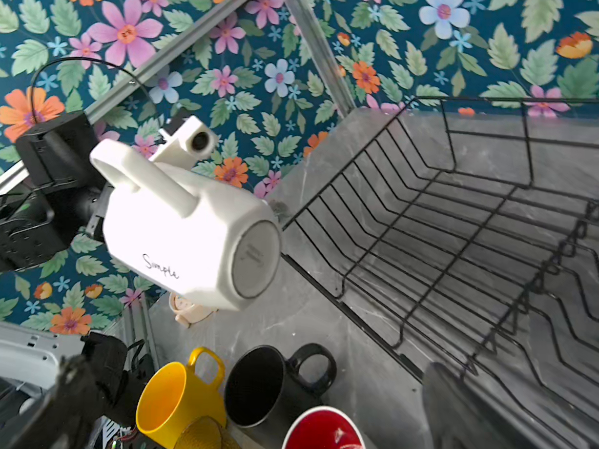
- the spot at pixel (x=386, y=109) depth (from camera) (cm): 81.7
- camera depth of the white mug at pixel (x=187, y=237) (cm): 18.5
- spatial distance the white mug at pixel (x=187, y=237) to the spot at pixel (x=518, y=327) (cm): 35.8
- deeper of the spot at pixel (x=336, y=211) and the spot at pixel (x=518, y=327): spot at pixel (x=336, y=211)
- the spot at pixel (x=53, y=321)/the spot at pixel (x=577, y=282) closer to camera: spot at pixel (x=577, y=282)
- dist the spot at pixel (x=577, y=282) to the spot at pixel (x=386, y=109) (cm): 54.4
